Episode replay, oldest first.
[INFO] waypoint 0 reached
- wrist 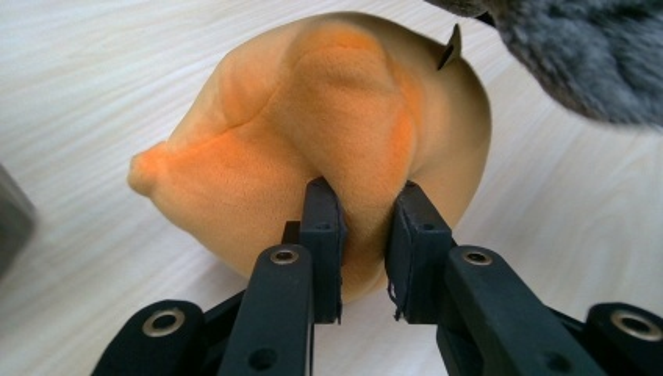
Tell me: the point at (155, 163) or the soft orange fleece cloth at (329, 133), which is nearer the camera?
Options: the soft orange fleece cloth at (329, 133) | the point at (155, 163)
the soft orange fleece cloth at (329, 133)

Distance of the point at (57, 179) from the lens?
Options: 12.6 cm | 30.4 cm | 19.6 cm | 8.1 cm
19.6 cm

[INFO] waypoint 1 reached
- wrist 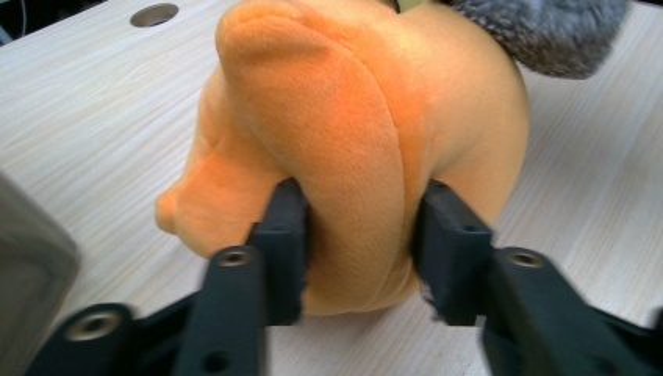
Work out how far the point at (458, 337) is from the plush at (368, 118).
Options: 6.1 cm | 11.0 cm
11.0 cm

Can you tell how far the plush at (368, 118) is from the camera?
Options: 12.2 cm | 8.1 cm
8.1 cm

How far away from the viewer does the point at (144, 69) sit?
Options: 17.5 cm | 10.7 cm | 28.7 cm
28.7 cm

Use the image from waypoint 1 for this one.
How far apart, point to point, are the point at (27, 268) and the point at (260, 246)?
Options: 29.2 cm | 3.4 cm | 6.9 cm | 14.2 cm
14.2 cm

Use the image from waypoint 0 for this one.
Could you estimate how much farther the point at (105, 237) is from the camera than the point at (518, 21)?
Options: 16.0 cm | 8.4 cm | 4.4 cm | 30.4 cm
8.4 cm

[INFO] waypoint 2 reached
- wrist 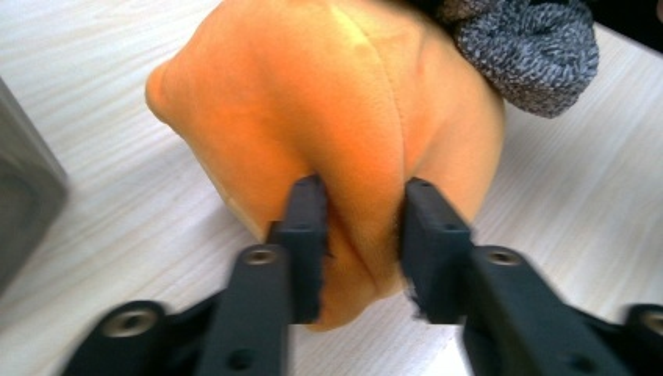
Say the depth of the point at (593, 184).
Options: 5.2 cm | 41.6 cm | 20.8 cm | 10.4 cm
20.8 cm

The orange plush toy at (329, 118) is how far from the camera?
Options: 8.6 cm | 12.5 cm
8.6 cm

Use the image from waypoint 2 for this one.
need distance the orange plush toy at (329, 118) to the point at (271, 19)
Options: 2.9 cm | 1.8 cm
2.9 cm

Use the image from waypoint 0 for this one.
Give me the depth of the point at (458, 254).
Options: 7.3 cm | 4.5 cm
7.3 cm

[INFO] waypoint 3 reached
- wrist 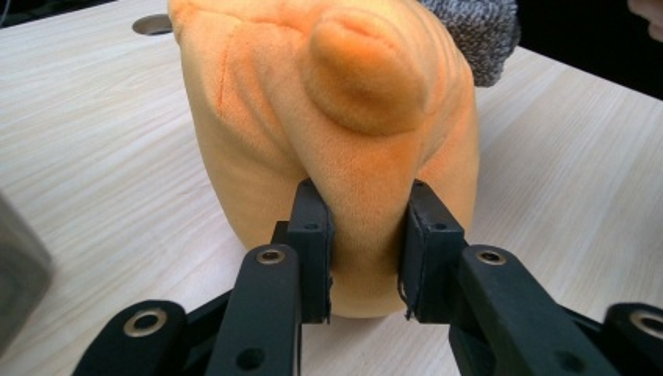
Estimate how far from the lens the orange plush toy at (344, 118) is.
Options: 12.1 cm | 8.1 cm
8.1 cm

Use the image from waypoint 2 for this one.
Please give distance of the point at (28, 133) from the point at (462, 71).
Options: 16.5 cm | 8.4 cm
16.5 cm

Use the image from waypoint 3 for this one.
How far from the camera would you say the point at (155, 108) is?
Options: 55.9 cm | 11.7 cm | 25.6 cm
25.6 cm

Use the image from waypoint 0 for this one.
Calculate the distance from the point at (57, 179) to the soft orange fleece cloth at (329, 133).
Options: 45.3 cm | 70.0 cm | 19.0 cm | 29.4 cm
19.0 cm

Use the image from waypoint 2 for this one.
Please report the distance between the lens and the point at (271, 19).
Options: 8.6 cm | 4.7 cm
8.6 cm

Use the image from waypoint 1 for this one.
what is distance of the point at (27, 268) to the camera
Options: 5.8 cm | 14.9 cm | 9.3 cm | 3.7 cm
14.9 cm

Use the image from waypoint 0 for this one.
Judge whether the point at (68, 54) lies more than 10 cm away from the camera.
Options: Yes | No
Yes

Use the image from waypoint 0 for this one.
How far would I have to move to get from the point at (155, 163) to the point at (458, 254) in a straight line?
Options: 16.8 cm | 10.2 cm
10.2 cm

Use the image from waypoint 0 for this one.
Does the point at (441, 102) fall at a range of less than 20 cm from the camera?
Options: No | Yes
Yes

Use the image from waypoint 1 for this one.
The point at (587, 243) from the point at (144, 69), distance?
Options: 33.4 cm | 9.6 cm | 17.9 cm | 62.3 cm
33.4 cm

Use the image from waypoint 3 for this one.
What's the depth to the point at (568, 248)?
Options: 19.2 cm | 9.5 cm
19.2 cm

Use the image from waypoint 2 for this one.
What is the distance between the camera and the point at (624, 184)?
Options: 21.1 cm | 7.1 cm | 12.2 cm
21.1 cm

